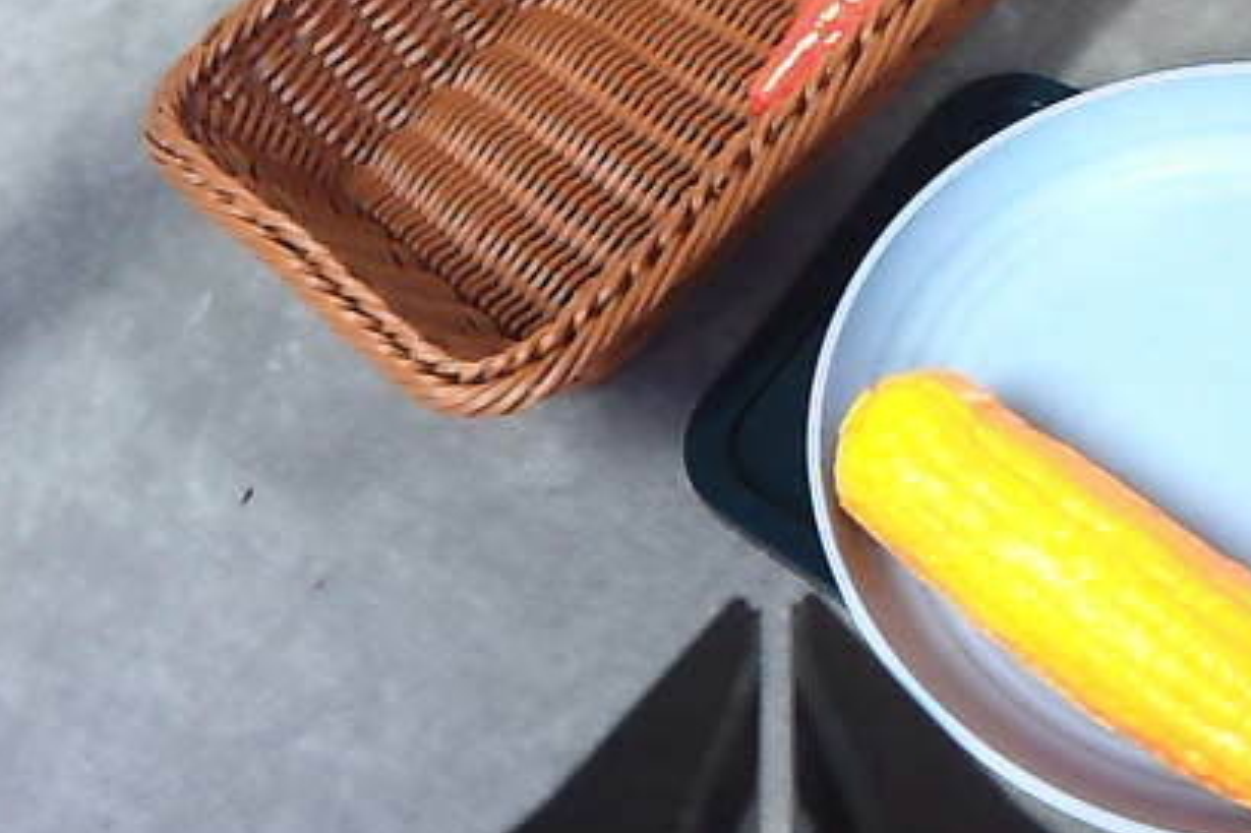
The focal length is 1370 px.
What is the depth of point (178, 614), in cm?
39.2
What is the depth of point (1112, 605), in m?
0.278
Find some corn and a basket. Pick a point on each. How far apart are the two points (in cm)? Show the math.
Corn: pixel (1106, 599), depth ≈ 27.9 cm
Basket: pixel (489, 144), depth ≈ 44.8 cm
Difference in the image plane ≈ 19.5 cm
Depth difference = 44.8 - 27.9 = 16.9 cm
Straight-line distance = √(difference in the image plane² + depth difference²) = √(19.5² + 16.9²) = 25.8 cm
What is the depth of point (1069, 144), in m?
0.364
